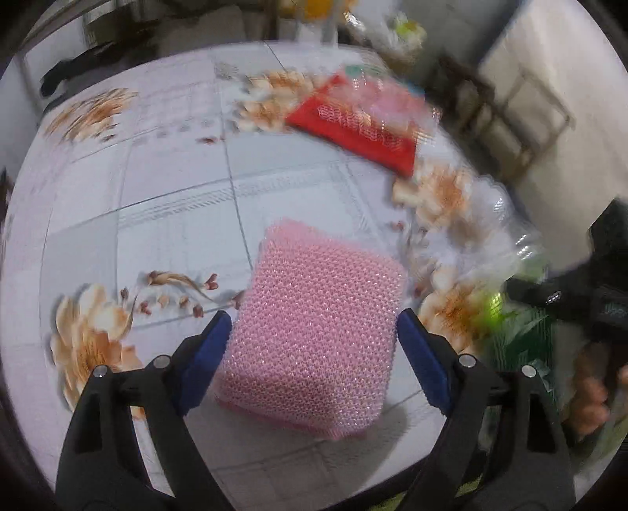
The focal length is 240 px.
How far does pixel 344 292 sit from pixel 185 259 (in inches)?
4.16

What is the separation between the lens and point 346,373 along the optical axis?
10.2cm

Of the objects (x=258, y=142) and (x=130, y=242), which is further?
(x=258, y=142)

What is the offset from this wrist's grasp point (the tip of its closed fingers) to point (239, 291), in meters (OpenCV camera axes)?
(-0.047, -0.009, 0.014)

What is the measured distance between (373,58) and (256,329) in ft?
1.771

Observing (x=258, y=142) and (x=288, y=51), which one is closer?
(x=258, y=142)

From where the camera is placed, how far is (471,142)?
1277mm

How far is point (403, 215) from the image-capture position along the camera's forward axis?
19.8cm

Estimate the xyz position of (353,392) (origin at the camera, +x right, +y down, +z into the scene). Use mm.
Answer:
(18, 66, 99)

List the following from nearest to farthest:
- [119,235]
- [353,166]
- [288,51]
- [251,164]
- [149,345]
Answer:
[149,345]
[119,235]
[251,164]
[353,166]
[288,51]

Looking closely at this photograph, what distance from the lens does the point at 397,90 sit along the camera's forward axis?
0.282 meters

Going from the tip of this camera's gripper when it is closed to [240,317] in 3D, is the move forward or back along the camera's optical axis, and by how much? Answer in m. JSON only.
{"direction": "back", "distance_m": 0.022}

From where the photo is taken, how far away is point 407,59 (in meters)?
1.031

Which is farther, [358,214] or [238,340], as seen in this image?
[358,214]

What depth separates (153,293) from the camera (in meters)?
0.130

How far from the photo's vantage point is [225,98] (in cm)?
22.7

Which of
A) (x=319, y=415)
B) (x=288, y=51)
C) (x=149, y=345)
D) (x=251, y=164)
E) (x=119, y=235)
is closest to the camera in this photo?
(x=319, y=415)

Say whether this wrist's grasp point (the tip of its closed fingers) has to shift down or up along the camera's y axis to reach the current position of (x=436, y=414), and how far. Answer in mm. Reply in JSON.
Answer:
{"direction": "down", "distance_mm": 85}

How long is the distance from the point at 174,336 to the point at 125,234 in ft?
0.293

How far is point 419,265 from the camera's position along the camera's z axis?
0.180 metres

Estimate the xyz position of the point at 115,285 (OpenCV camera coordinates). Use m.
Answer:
(-0.140, 0.024, 0.125)

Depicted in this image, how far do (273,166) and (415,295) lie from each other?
0.505 feet

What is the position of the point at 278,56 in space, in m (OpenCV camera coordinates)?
(-0.063, -0.325, 0.303)

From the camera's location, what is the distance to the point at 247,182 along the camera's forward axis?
180mm

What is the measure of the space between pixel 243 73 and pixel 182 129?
145 millimetres

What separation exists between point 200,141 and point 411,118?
0.245 metres

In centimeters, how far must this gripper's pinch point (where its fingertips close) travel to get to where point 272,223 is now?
7.4
